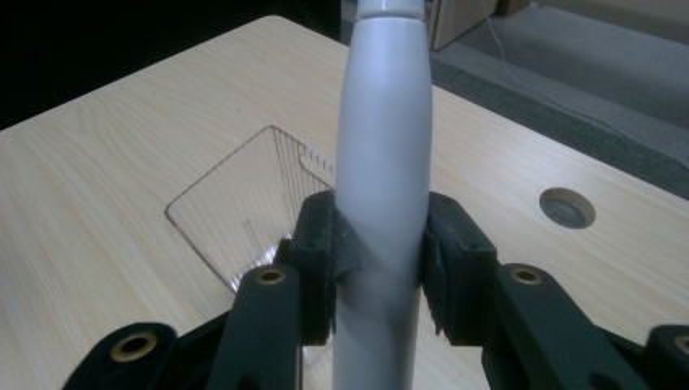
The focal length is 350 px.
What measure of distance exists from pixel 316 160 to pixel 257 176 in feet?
0.175

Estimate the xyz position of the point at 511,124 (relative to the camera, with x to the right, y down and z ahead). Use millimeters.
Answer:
(199, -84, 418)

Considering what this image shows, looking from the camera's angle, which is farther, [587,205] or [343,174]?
[587,205]

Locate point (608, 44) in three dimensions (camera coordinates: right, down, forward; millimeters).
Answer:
(1351, -766, 1788)

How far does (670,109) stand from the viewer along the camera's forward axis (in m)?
1.464

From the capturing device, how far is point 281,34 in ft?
1.845

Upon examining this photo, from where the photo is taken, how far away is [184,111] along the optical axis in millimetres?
444

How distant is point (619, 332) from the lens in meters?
0.263

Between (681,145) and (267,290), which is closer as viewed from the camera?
(267,290)

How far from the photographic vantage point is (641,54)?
172.7 cm

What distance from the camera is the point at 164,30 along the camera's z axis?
24.64 inches

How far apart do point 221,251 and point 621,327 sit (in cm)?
30.7

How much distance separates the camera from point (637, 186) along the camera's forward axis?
35.4cm

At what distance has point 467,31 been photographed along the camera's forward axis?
1880 mm

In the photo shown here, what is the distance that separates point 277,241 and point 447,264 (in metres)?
0.252

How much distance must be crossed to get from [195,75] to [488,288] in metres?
0.519

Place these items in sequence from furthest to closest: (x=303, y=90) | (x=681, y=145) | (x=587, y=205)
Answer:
(x=681, y=145)
(x=303, y=90)
(x=587, y=205)

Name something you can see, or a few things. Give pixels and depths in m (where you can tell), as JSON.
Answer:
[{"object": "grey-white toothbrush handle", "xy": [382, 163], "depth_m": 0.084}, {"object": "clear box", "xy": [244, 208]}]
